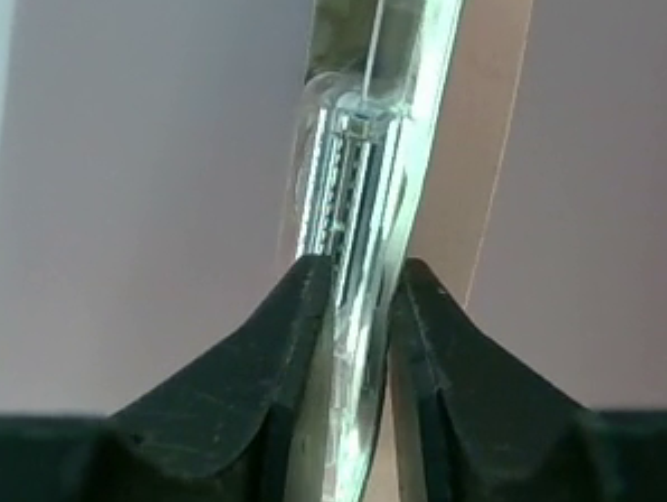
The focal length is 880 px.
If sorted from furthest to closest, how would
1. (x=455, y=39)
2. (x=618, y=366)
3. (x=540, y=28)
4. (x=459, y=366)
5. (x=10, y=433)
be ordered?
(x=618, y=366) → (x=540, y=28) → (x=455, y=39) → (x=459, y=366) → (x=10, y=433)

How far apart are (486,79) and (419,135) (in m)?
0.014

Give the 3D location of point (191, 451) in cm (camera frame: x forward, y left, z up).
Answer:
(7.2, 1.1, -1.6)

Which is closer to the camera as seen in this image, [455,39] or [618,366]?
[455,39]

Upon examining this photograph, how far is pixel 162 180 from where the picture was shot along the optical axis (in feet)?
1.182

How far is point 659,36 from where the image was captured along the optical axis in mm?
322

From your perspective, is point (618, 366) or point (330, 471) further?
point (618, 366)

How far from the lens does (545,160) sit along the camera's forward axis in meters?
0.343

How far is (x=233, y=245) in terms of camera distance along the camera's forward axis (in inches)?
14.63

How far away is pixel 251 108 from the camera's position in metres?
0.347

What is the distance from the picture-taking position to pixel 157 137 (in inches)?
13.88

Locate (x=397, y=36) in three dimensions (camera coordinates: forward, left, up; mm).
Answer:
(150, -11, 37)

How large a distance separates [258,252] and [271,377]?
279 millimetres

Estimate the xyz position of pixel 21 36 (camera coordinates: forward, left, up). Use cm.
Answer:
(33.7, 12.0, 8.3)

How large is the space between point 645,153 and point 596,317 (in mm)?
74

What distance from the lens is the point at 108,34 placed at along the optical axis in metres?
0.336

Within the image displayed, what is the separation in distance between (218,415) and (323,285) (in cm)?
5.2

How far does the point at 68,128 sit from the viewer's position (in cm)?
35.2

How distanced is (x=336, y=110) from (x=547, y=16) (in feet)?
0.652

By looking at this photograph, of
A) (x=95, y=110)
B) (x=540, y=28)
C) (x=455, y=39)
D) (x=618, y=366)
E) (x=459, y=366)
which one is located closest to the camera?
(x=459, y=366)

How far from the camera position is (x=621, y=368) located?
1.254 feet

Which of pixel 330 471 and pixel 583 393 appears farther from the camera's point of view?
pixel 583 393
